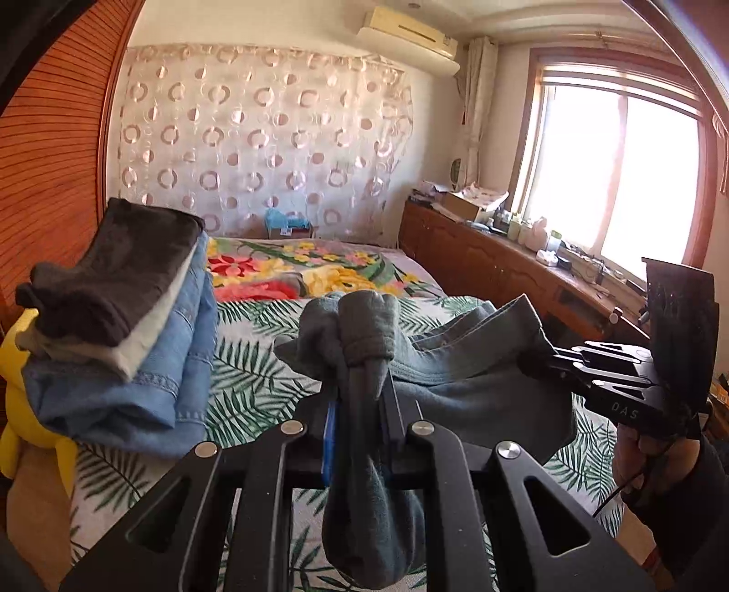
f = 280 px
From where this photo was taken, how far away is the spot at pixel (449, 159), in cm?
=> Close to 214.0 cm.
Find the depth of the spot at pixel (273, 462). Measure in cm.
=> It's about 6.3 cm away.
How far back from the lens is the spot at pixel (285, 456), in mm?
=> 67 mm.
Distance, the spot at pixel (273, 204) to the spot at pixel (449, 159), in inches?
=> The distance is about 60.4 in.
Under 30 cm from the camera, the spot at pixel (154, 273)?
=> Yes.
